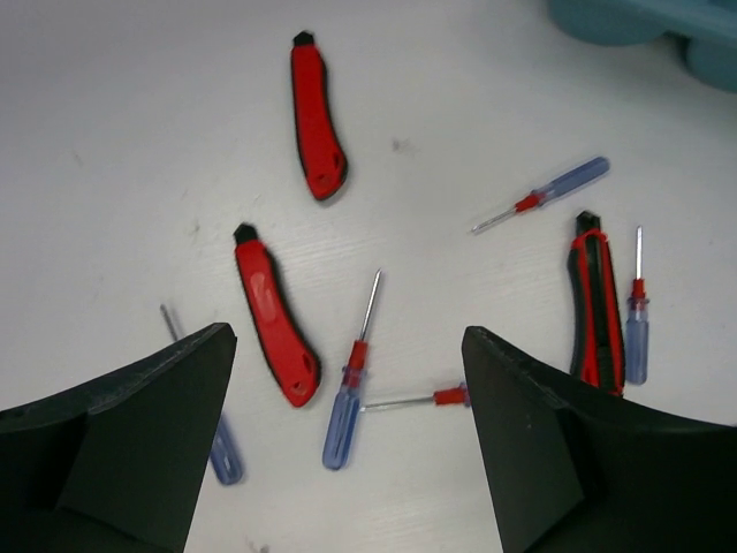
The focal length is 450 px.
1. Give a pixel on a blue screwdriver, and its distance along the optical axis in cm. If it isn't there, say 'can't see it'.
(346, 406), 35.4cm
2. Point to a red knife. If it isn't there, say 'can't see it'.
(275, 317)
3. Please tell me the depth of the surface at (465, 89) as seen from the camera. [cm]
Approximately 39.2cm
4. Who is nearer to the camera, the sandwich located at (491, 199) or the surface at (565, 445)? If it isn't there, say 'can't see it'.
can't see it
